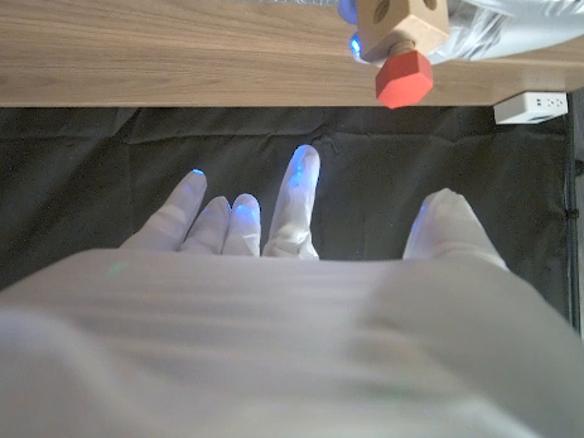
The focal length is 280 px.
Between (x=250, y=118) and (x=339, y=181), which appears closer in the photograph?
(x=250, y=118)

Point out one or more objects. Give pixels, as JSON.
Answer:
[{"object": "red-headed screw", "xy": [402, 80]}]

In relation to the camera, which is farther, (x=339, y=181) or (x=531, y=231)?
(x=531, y=231)

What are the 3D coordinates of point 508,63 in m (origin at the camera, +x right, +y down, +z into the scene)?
(0.395, -0.265, 0.585)

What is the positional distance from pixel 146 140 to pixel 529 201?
3.214 ft

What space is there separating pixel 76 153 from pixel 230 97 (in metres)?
0.288

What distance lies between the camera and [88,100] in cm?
43.4

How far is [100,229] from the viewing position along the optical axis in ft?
1.511

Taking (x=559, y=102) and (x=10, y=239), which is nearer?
(x=10, y=239)

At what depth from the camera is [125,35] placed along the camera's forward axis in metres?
0.321

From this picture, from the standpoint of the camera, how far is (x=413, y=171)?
72.2cm

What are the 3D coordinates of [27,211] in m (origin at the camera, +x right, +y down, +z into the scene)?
(-0.450, -0.012, 0.421)

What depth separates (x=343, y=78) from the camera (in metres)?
0.526

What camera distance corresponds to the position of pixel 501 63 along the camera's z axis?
1.899 feet

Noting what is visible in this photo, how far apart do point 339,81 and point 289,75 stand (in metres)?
0.106

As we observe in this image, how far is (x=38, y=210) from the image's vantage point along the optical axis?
0.427m

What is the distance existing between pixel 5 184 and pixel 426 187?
0.864 meters

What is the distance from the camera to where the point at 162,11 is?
300 millimetres
